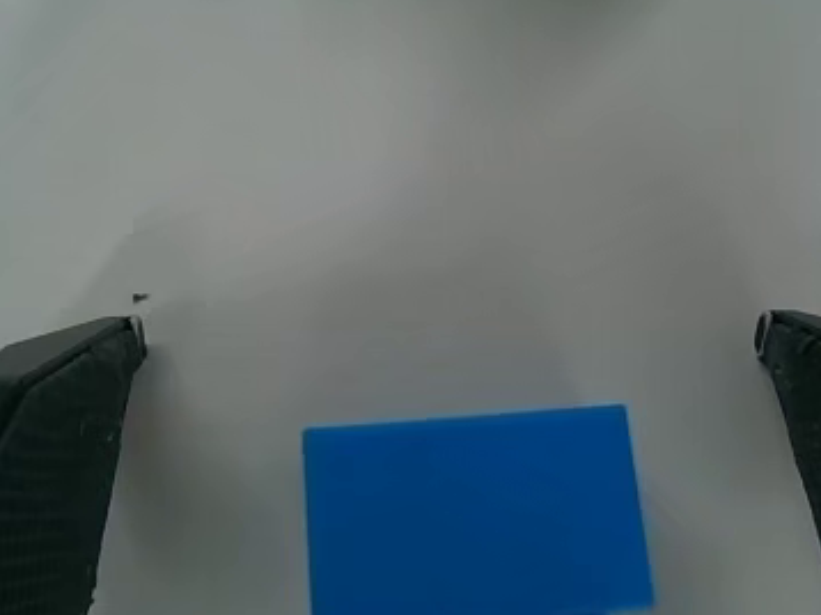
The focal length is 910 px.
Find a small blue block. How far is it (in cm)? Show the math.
Position in the image: (473, 522)
Opposite edges: (308, 559), (646, 532)
Span in pixels = √((646 − 308)² + (559 − 532)²) = 339 px
True span ≈ 2.9 cm
Distance from the camera = focal length × true span / span in pixels = 910 × 2.9 / 339 = 7.8 cm
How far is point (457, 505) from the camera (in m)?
0.079
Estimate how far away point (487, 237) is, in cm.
10.5
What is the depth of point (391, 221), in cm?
10.6
